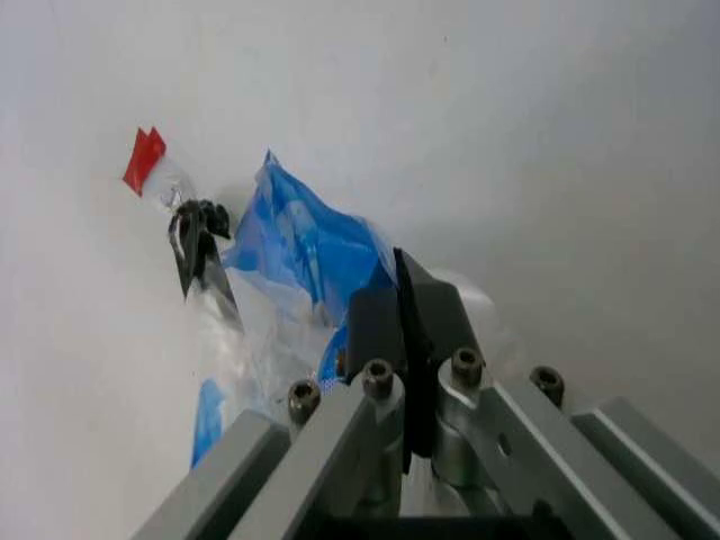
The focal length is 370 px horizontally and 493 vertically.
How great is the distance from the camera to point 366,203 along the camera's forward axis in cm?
33.8

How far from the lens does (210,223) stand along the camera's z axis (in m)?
0.346

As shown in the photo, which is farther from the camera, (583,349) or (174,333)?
(174,333)

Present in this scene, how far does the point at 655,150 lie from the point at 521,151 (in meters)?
0.098

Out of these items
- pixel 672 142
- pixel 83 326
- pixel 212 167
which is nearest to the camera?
pixel 672 142

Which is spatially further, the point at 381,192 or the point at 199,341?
the point at 199,341

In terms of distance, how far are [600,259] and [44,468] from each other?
28.06 inches

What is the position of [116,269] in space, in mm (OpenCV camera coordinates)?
(-276, -4, 417)

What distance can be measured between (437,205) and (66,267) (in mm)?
434

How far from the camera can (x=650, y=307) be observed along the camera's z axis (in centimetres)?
30.2

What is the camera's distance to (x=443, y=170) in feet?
1.042

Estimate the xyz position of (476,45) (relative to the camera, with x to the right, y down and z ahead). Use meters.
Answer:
(0.097, -0.139, 0.293)

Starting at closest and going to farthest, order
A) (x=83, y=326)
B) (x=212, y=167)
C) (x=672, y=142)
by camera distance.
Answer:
(x=672, y=142) → (x=212, y=167) → (x=83, y=326)

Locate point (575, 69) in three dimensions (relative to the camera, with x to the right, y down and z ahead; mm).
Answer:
(171, -120, 281)

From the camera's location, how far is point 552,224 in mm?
306

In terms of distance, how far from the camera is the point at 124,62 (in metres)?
0.365

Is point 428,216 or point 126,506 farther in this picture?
point 126,506

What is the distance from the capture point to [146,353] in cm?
43.1

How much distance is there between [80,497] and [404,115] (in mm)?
580

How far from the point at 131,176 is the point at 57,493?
385 millimetres

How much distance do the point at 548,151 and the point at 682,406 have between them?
203 millimetres

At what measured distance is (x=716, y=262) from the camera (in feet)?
0.935

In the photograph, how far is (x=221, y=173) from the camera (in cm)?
36.5
